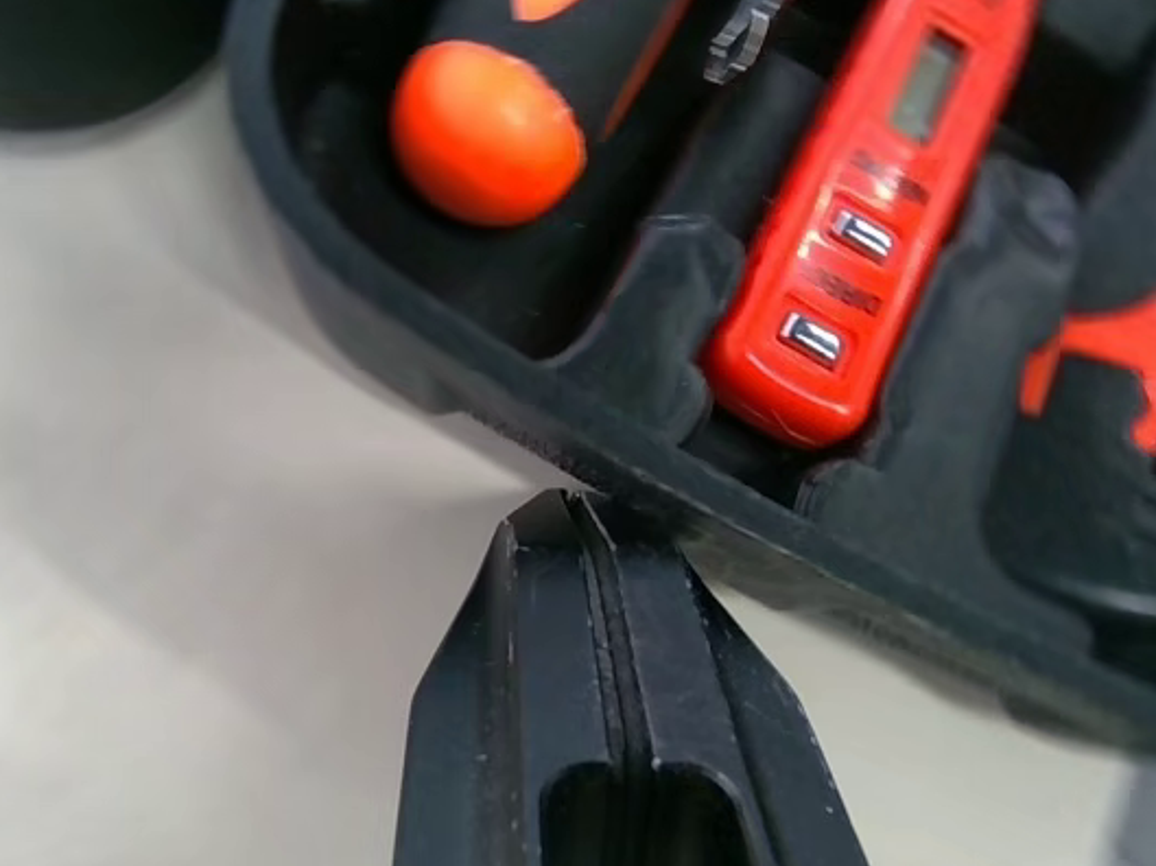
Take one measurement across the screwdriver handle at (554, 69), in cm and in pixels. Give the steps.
True size ≈ 2.4 cm
Edges: (439, 6), (625, 108)
Apparent size = √((625 − 439)² + (108 − 6)²) = 212 px
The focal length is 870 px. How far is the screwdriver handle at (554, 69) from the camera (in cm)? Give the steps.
Depth = focal length × true size ÷ apparent size = 870 × 2.4 ÷ 212 = 9.8 cm
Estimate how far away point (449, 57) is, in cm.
9.2
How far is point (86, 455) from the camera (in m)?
0.10
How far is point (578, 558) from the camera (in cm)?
7.9
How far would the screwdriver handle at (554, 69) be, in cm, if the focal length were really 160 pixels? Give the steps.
Depth = focal length × true size ÷ apparent size = 160 × 2.4 ÷ 212 = 1.8 cm
